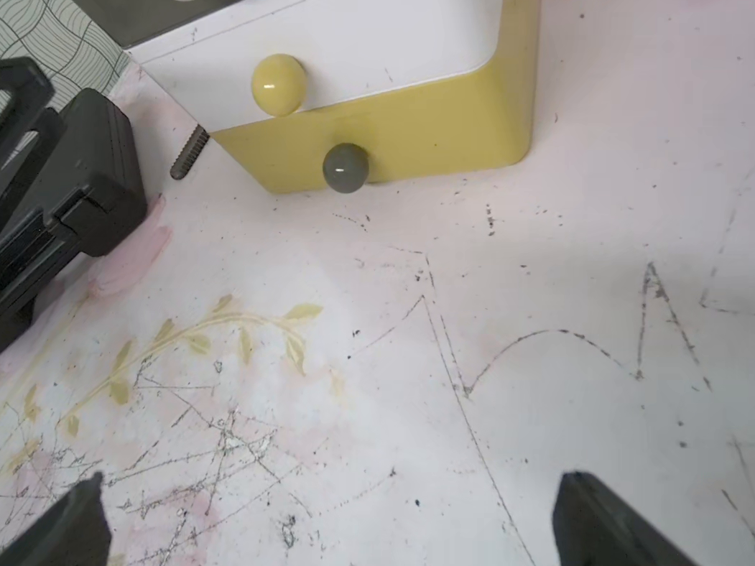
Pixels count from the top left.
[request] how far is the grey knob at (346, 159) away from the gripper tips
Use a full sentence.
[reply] The straight-line distance between the gripper tips and the grey knob at (346, 159) is 8 in.
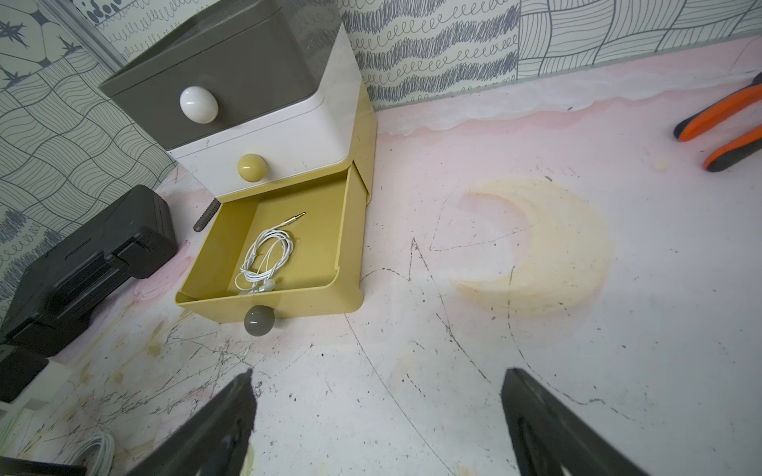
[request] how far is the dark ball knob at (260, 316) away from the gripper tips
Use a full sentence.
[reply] The straight-line distance between the gripper tips and the dark ball knob at (260, 316) is 8 in.
